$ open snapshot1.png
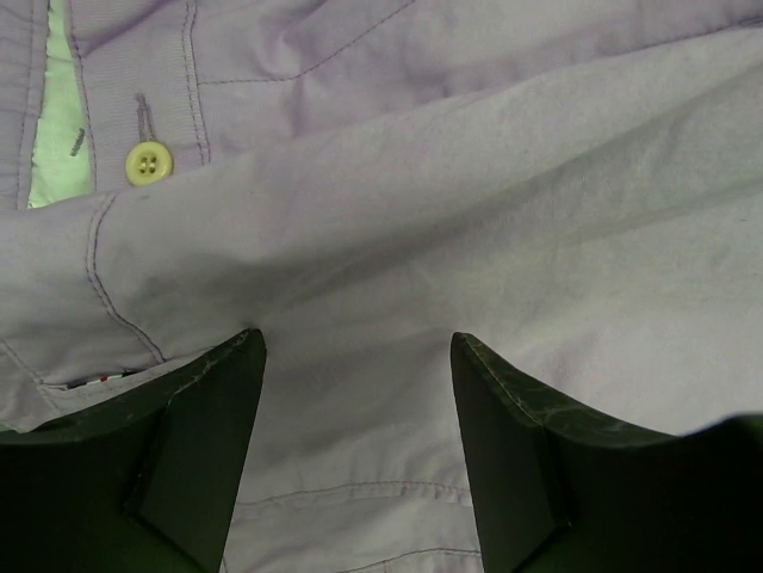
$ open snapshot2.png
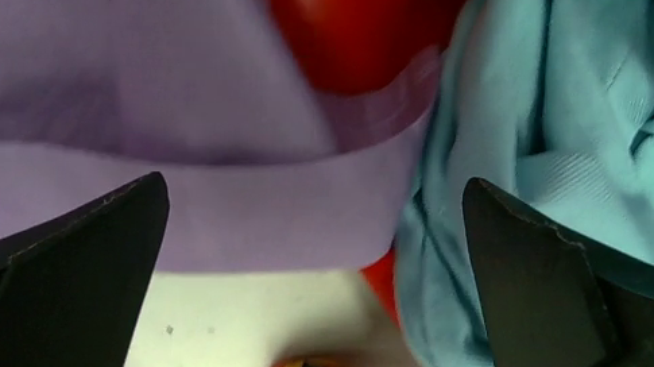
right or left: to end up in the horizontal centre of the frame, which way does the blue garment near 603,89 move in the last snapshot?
Left.
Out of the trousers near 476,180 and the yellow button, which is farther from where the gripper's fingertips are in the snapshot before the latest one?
The yellow button.
